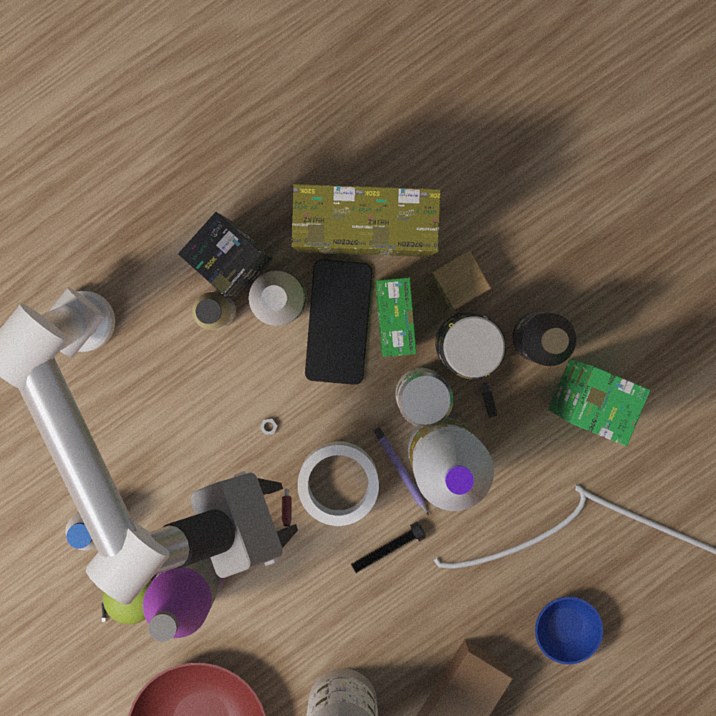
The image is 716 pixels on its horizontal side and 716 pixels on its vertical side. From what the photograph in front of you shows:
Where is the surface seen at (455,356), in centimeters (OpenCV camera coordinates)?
(11.5, -0.2, 172.7)

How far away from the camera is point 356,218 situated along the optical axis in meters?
1.64

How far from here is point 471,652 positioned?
181.8 cm

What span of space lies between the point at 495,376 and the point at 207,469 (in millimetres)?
386

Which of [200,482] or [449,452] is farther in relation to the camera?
[200,482]

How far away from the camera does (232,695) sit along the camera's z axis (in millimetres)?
1875

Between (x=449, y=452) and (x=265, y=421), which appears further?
(x=265, y=421)

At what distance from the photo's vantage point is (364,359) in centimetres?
186.0

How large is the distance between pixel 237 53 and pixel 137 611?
0.71 metres

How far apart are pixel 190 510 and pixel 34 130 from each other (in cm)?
52.0

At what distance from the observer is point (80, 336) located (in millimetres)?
1716

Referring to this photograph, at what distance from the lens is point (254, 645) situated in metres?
1.88

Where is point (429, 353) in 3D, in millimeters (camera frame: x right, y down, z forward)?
(91, -6, 1867)

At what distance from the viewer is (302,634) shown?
1.88 metres

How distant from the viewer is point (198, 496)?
161.3 centimetres

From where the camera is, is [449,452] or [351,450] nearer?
[449,452]

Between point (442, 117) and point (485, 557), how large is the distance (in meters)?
0.56
